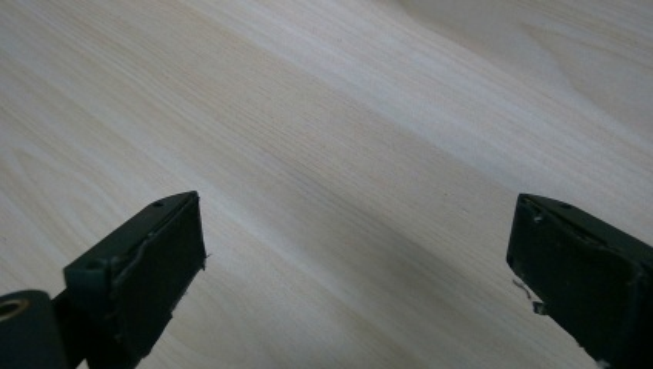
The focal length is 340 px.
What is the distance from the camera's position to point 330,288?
0.494 feet

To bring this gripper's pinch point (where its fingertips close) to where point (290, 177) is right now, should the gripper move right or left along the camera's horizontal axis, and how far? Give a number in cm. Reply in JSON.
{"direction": "left", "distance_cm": 2.6}

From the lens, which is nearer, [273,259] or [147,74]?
[273,259]

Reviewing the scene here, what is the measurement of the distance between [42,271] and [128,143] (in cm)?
8.2

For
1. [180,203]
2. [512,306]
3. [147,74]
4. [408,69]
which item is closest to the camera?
[180,203]

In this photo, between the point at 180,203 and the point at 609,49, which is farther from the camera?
the point at 609,49

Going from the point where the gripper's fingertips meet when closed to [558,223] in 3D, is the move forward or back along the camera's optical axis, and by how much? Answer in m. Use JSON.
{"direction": "back", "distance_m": 0.040}

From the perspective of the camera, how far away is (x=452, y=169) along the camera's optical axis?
149mm

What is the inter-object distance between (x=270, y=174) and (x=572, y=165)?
13.3 cm

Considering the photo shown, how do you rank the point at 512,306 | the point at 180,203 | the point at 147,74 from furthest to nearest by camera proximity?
the point at 147,74, the point at 512,306, the point at 180,203

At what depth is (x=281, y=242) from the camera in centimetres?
15.8

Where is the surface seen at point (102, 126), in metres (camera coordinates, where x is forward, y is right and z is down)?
(0.184, -0.124, -0.032)

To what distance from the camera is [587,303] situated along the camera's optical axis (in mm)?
65

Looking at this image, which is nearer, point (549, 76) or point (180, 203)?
point (180, 203)

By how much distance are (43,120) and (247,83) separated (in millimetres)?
125

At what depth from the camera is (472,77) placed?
154 mm

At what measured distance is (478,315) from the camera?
5.44 inches

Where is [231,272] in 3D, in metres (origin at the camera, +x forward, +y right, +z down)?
(0.159, -0.045, 0.042)

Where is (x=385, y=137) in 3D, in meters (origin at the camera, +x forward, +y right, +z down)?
(0.156, 0.028, -0.022)

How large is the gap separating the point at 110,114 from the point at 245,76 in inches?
3.17

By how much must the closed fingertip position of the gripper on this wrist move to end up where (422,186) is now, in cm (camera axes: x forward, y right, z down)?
(3.8, 3.5, -0.5)

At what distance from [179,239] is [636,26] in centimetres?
19.9

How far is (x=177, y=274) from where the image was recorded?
0.078 meters

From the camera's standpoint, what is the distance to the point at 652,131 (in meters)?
0.137

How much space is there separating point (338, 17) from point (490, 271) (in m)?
0.140

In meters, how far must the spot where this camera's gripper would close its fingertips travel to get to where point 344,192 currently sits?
0.044

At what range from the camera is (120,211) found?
17.4 centimetres
